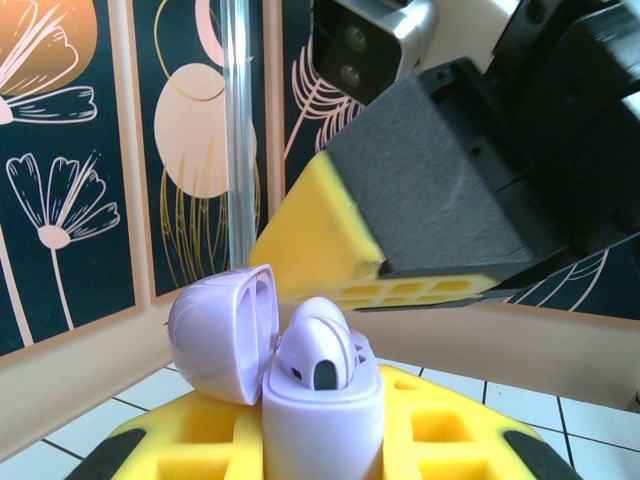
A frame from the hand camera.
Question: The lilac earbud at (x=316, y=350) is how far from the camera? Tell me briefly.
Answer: 6.1 cm or so.

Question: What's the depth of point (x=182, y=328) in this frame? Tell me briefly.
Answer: Somewhere near 6.7 cm.

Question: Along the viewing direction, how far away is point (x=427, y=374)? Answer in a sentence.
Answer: It's about 64.9 cm away.

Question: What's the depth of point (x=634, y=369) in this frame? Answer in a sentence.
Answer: The camera is 60.3 cm from point (x=634, y=369).

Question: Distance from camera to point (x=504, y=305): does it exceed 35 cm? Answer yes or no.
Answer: Yes.

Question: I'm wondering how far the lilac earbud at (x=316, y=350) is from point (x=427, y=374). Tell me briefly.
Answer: 64.7 cm

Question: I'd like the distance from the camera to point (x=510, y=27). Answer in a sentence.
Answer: It's 10.5 cm away.

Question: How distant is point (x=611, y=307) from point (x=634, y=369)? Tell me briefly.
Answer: About 10.2 cm apart.

